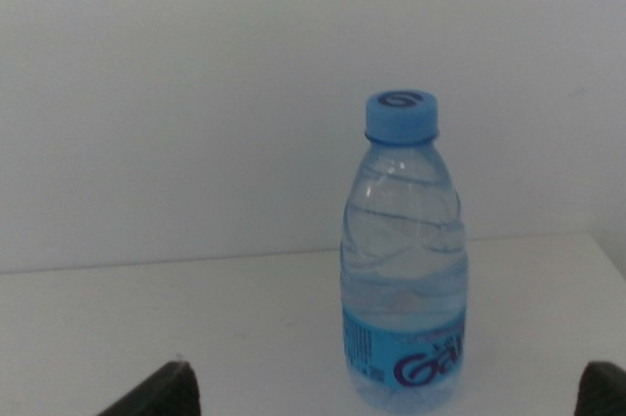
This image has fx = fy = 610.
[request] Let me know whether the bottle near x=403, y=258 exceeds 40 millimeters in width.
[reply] Yes
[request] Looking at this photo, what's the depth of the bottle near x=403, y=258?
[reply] About 28.8 centimeters
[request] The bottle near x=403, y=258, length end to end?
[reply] About 16.4 centimeters
